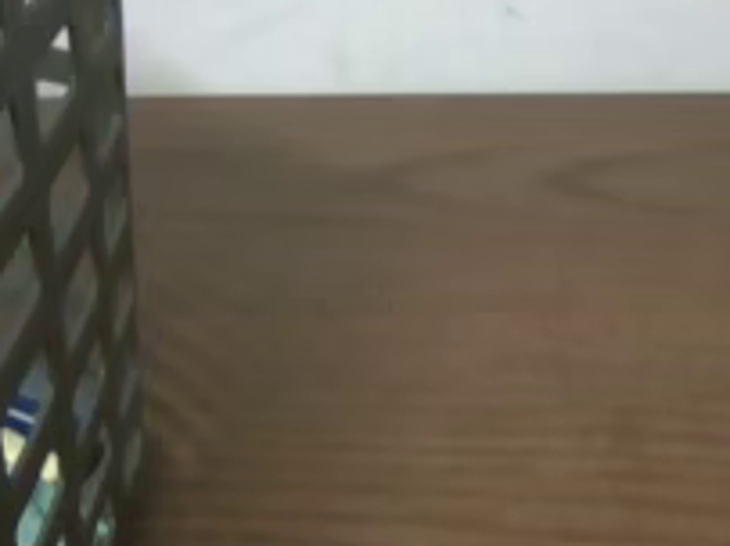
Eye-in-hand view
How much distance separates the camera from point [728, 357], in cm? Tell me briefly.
Point [728, 357] sits about 39.8 cm away.
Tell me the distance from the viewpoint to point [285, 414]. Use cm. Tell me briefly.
I'd estimate 38.5 cm.
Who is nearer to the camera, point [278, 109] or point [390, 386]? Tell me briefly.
That would be point [390, 386].
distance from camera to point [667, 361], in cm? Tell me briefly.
Roughly 39.8 cm.
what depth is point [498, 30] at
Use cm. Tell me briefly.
58.4 cm.
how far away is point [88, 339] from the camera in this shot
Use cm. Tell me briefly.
Point [88, 339] sits about 28.5 cm away.
